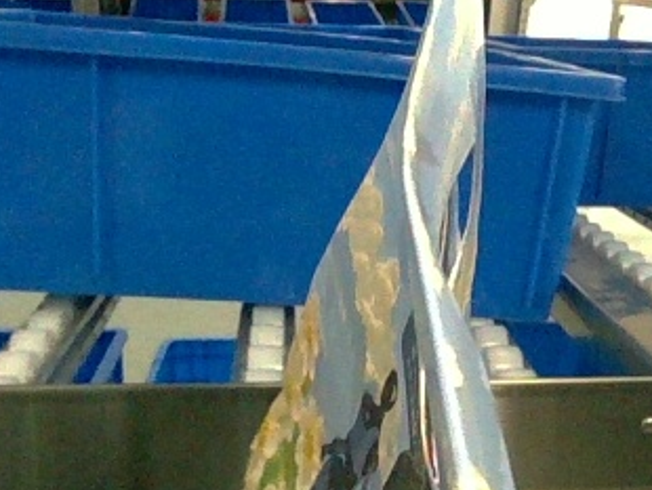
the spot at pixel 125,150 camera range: 20.7 inches
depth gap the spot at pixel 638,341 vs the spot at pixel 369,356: 18.1 inches
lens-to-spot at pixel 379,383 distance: 4.9 inches
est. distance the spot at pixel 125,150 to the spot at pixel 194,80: 2.5 inches
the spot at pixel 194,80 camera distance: 20.0 inches
